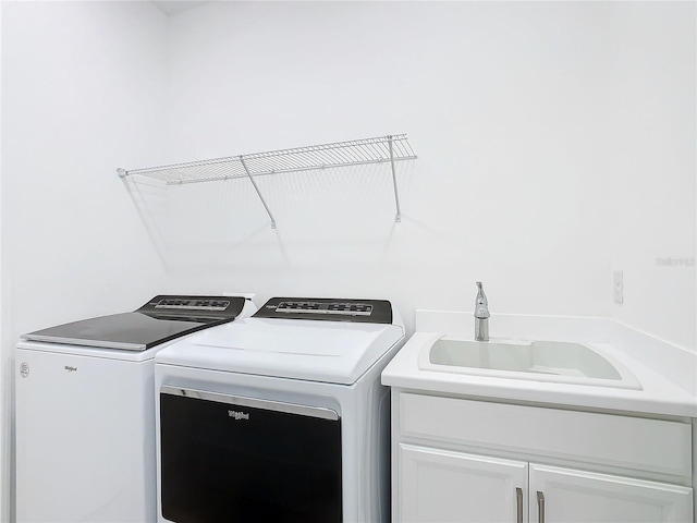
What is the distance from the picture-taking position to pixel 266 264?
6.83 ft

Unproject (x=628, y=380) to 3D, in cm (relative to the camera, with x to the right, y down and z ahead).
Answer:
(78, 33, 105)

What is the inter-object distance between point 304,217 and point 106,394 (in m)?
1.16

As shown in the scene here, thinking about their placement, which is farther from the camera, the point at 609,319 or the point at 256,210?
the point at 256,210

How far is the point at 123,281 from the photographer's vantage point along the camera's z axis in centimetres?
204

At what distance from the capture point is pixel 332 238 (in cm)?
195

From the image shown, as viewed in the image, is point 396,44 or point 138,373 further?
point 396,44

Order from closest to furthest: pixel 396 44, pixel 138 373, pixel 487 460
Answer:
pixel 487 460, pixel 138 373, pixel 396 44

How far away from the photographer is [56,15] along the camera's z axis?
170cm

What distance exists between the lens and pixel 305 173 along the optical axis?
200cm

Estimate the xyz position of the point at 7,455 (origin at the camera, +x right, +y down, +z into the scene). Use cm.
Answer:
(-138, 79, 153)

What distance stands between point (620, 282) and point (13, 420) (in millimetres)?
2492

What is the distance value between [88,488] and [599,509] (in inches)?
66.5

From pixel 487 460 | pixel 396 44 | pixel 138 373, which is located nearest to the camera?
pixel 487 460

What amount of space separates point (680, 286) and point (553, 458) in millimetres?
593

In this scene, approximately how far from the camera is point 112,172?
6.52 ft

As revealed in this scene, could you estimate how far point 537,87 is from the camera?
162cm

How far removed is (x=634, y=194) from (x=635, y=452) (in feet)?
2.81

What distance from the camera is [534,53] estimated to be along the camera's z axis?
163 cm

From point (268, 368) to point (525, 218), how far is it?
48.6 inches

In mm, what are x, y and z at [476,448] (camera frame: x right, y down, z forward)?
(378, 552, 1116)

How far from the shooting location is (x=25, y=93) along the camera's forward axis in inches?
62.1

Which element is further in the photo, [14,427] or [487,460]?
[14,427]
